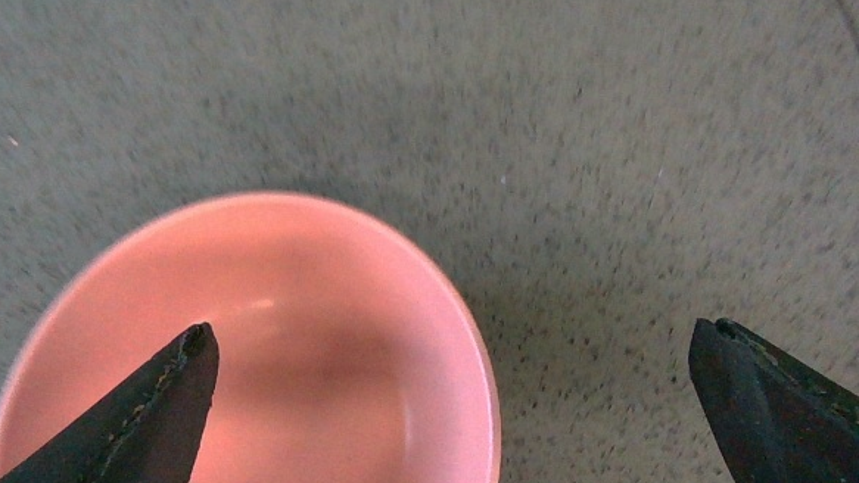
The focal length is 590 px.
Which direction, left or right, aligns the end effector with the bowl seen at (285, 286)? Answer in JSON.

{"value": "left"}

how far forward along the gripper's pointing direction is the bowl seen at (285, 286) relative to the finger tips
Give it in cm. Answer in JSON.

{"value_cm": 8.5}

